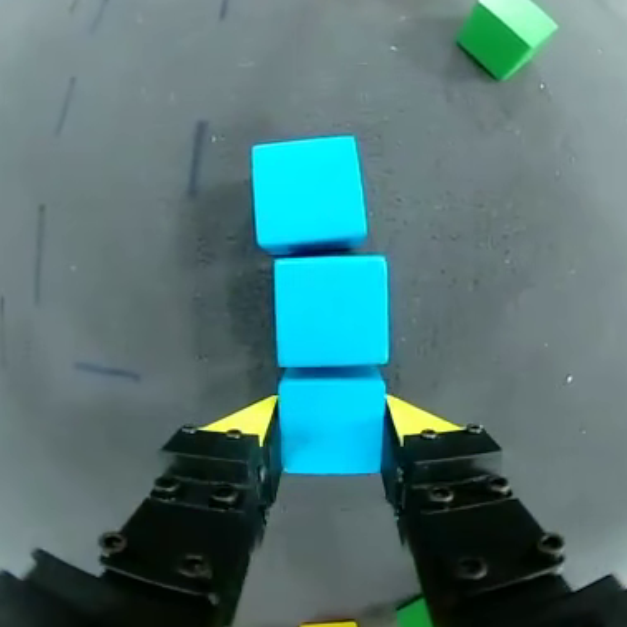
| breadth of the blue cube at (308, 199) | 30 millimeters. |
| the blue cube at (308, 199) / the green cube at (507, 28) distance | 108 millimeters. |
